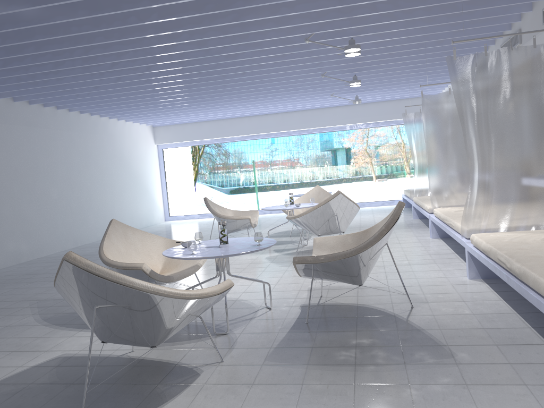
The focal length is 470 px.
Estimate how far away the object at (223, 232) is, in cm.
338.5
